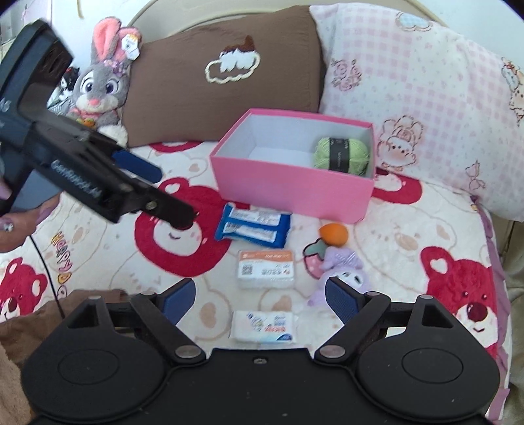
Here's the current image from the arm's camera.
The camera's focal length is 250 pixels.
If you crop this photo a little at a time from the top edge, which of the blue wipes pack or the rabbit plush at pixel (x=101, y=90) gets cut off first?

the rabbit plush

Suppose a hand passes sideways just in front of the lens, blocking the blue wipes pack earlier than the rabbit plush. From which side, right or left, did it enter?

right

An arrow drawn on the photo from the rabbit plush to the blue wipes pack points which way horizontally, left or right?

right

